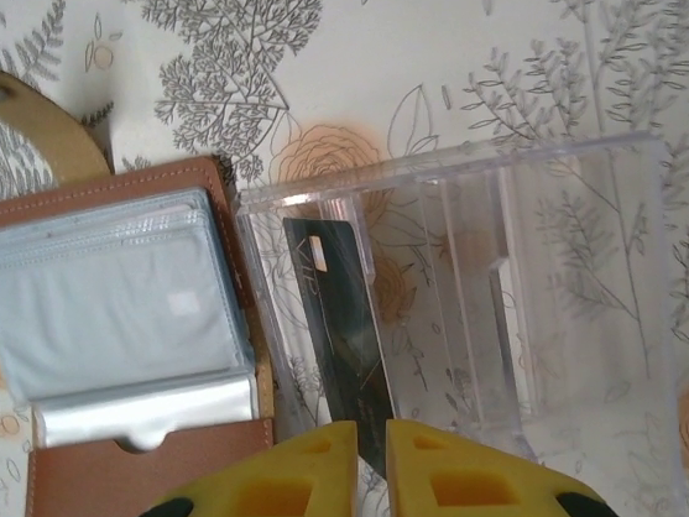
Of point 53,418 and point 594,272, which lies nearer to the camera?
point 594,272

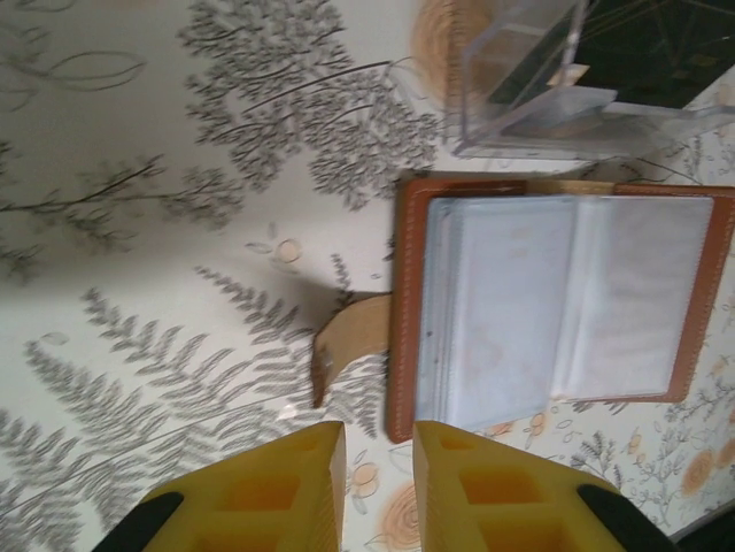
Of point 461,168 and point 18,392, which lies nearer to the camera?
point 18,392

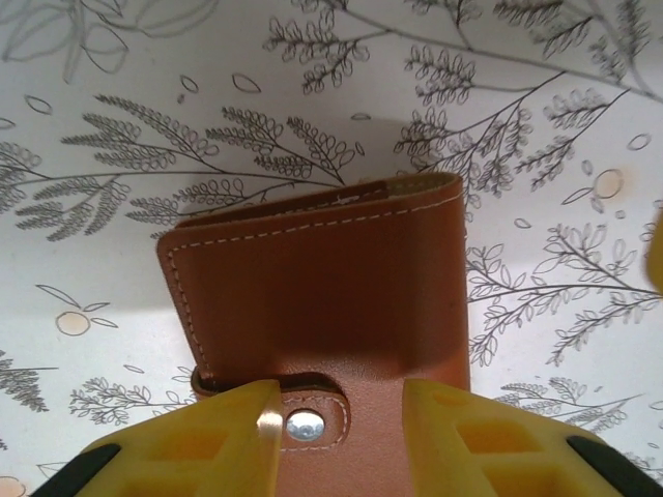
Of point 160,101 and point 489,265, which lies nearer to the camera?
point 160,101

